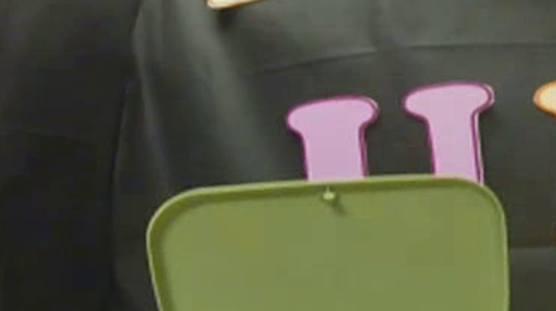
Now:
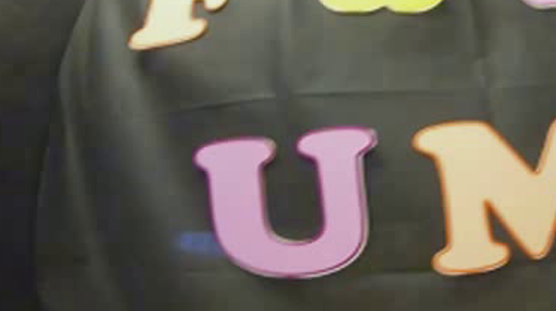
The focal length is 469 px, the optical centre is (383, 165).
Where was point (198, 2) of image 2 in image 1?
out of view
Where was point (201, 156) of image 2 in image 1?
[294, 119]
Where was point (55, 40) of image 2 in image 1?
[126, 2]
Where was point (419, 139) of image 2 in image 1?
[541, 96]
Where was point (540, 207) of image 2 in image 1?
out of view
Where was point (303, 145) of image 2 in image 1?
[410, 103]
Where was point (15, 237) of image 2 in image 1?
[87, 214]
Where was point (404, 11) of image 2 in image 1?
out of view
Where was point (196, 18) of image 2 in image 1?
out of view
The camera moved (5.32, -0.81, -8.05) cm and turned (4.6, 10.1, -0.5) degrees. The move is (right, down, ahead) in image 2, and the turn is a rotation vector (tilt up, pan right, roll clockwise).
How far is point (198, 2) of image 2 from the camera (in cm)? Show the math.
Same point in image 1: out of view, so can't triangulate
Depth ~ 91.0 cm
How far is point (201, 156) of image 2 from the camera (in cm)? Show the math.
Same point in image 1: (294, 119)
Lens distortion: too large to triangulate
Depth ~ 79.3 cm
